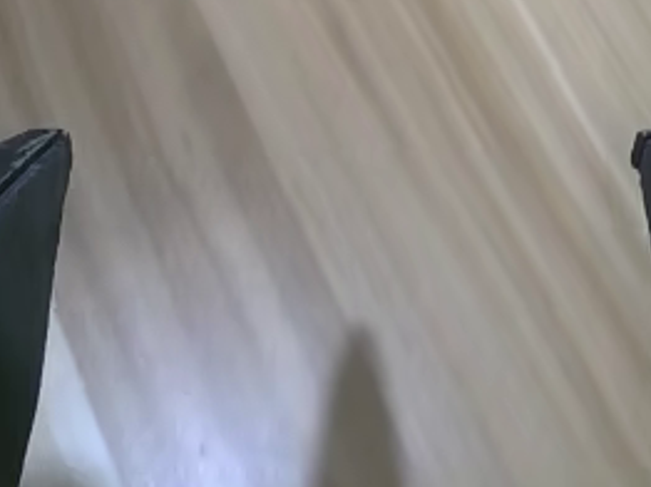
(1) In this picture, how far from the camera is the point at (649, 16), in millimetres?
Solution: Roughly 260 mm
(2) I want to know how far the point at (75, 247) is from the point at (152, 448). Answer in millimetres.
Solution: Roughly 44 mm
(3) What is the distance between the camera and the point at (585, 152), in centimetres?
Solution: Roughly 24.2 cm
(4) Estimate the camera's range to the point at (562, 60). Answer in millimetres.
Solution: Roughly 250 mm
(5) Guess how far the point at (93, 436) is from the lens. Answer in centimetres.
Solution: Roughly 19.7 cm
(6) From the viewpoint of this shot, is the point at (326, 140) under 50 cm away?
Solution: Yep
